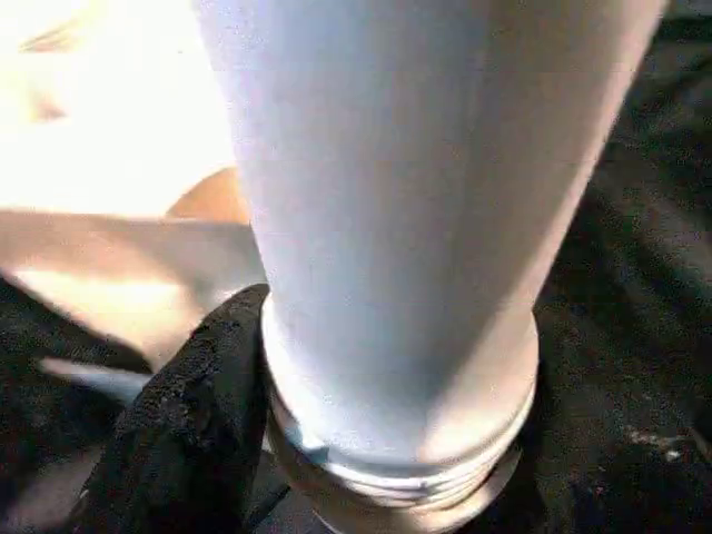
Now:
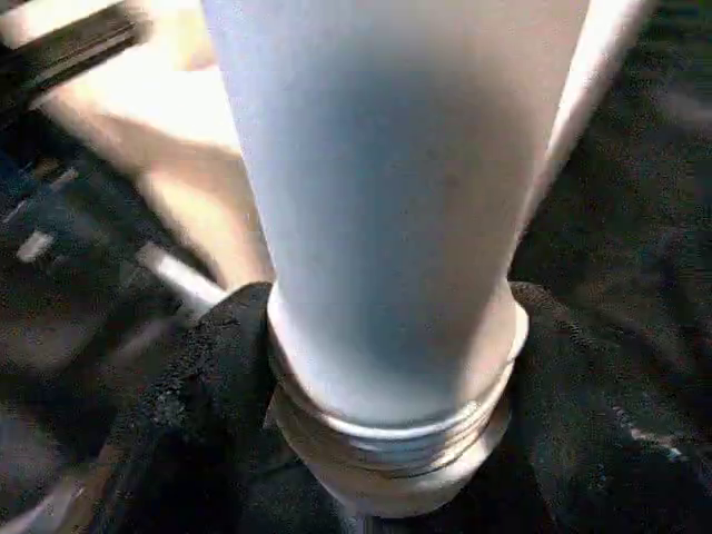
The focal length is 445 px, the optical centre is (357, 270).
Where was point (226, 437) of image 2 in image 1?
on the gripper
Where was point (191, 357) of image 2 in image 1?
on the gripper
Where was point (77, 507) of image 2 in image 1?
on the gripper
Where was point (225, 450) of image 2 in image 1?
on the gripper
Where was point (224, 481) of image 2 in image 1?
on the gripper
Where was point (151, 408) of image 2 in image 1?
on the gripper
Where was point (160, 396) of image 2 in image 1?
on the gripper
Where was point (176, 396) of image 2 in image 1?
on the gripper
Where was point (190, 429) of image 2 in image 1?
on the gripper
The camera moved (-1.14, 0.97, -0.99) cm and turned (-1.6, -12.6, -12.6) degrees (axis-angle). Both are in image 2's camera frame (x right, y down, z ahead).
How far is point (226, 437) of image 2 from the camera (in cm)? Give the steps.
Same point in image 1: it moves with the camera, so can't triangulate
Depth ≈ 7.4 cm
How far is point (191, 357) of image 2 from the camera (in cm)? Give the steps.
Same point in image 1: it moves with the camera, so can't triangulate
Depth ≈ 7.3 cm
